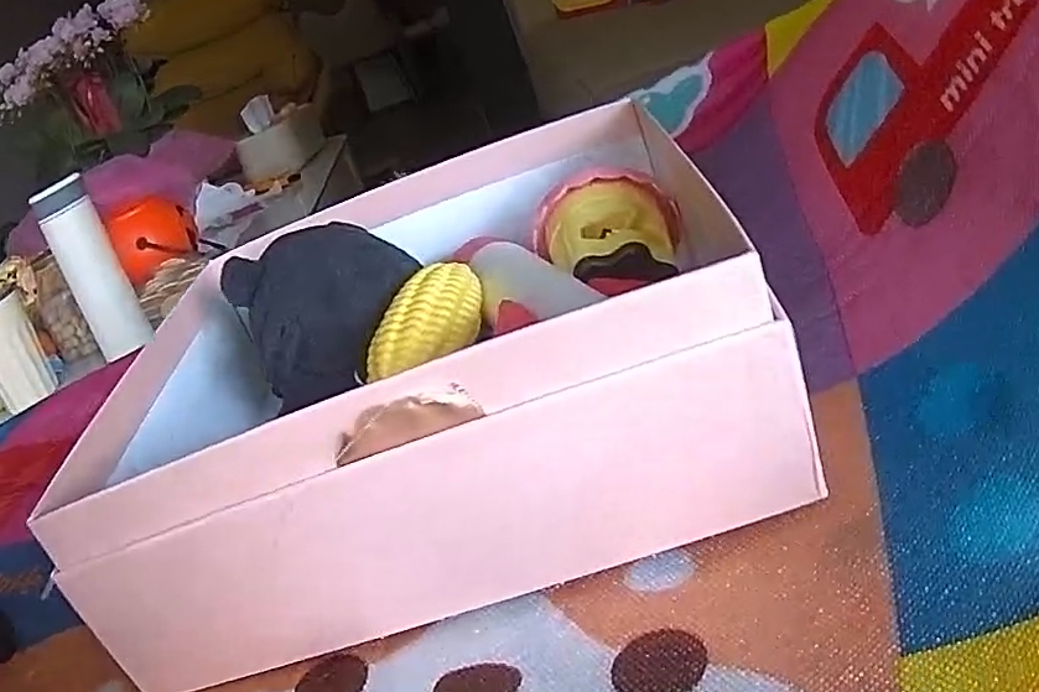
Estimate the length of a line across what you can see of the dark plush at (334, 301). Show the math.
Actual size ≈ 6.6 cm
Endpoints: (252, 342), (417, 262)
Size in pixels = √((417 - 252)² + (342 - 262)²) = 183 px
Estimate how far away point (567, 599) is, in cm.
23.3
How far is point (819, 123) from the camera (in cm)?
31.6
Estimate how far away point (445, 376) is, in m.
0.20
